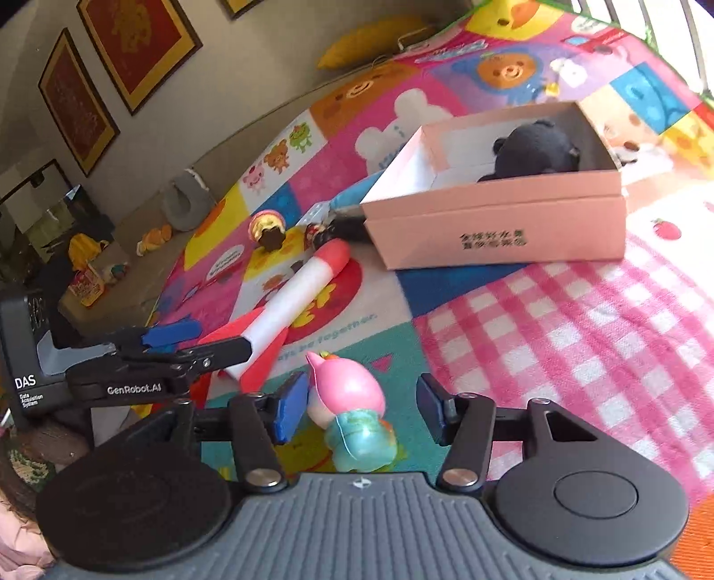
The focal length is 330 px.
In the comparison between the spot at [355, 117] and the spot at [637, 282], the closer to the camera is the spot at [637, 282].
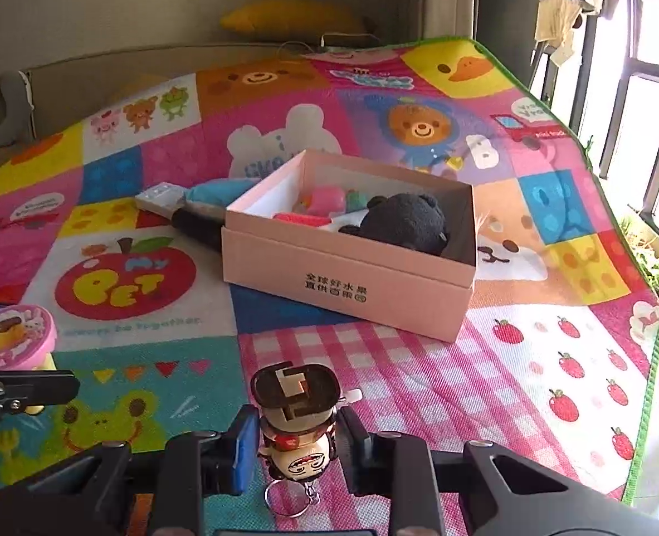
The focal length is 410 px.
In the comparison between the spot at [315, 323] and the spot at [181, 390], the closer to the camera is the spot at [181, 390].
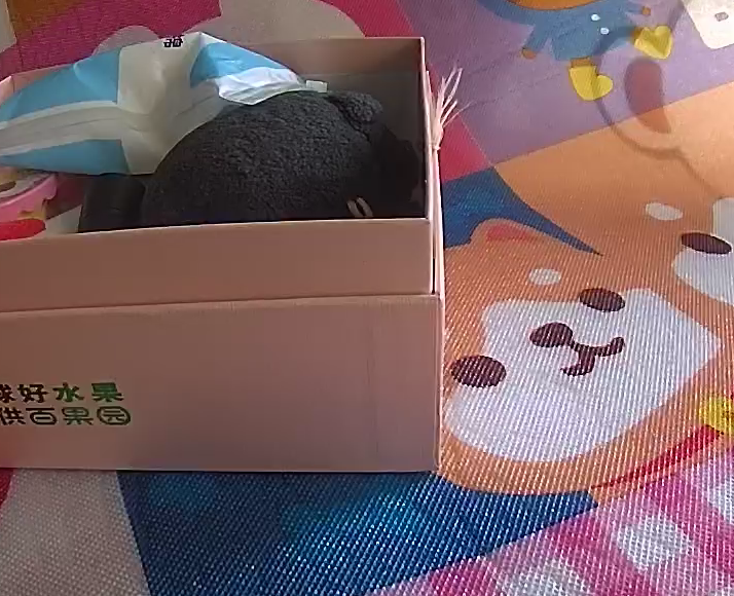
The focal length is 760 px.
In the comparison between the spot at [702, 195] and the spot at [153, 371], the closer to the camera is the spot at [153, 371].
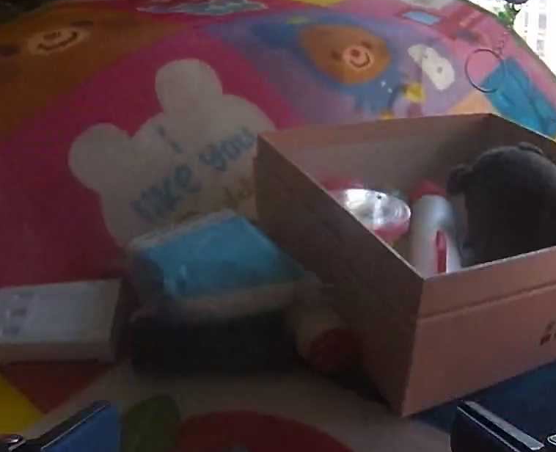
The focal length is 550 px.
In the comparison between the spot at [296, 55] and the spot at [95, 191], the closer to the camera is the spot at [95, 191].
